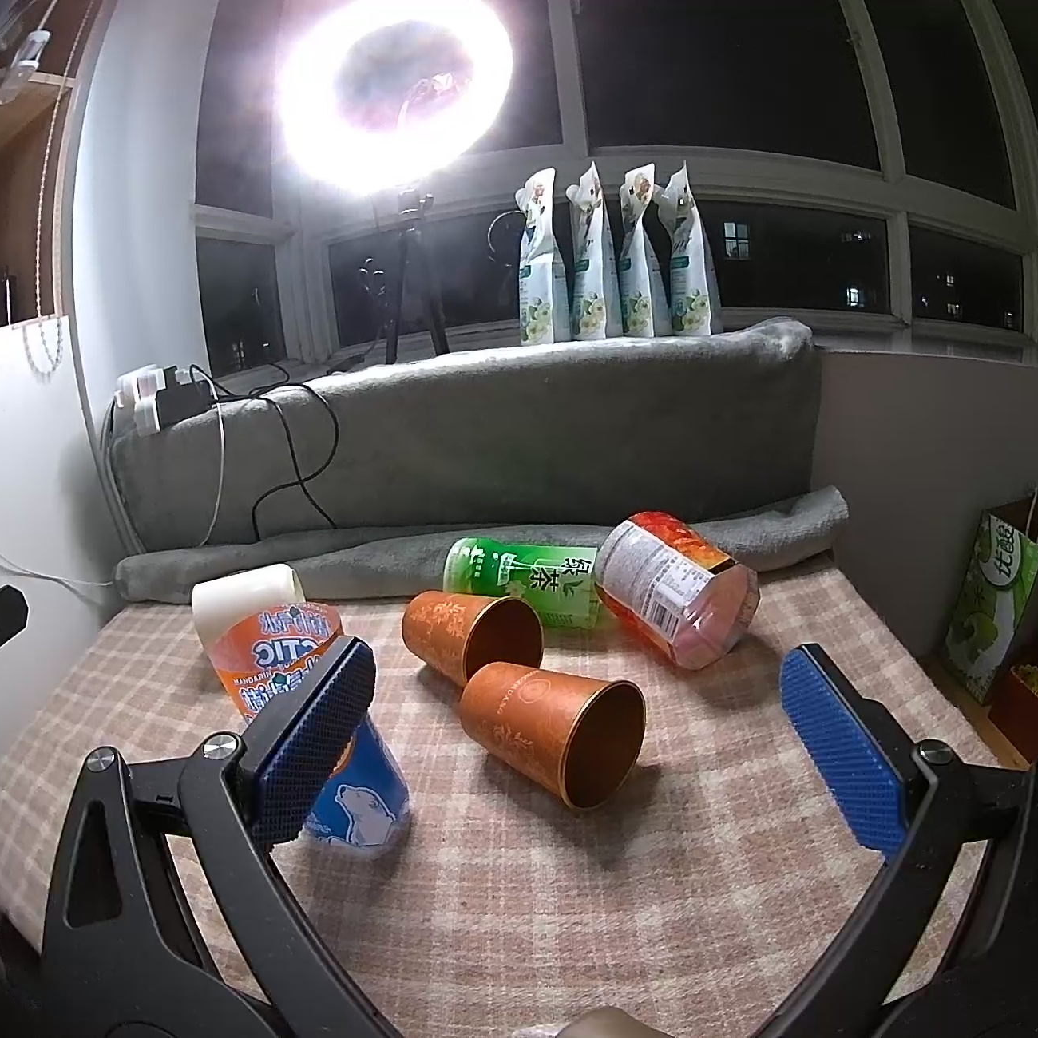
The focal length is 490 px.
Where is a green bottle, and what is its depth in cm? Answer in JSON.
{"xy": [551, 578], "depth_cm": 35.9}
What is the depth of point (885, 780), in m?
0.060
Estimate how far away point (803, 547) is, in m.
0.402
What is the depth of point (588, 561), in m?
0.363
